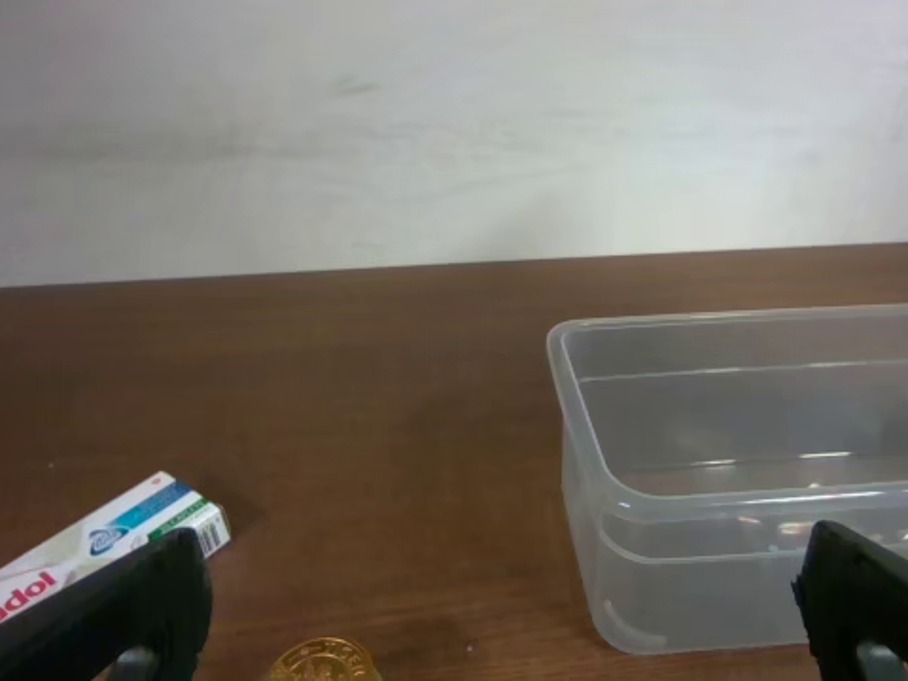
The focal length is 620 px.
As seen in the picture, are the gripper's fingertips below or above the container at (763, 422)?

below

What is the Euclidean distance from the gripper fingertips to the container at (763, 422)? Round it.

about 11 inches

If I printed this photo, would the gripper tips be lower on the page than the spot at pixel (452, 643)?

no

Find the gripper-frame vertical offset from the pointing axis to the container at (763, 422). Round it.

5 inches down

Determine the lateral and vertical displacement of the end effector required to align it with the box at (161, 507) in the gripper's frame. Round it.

7 inches left / 5 inches down

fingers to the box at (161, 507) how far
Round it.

about 11 inches

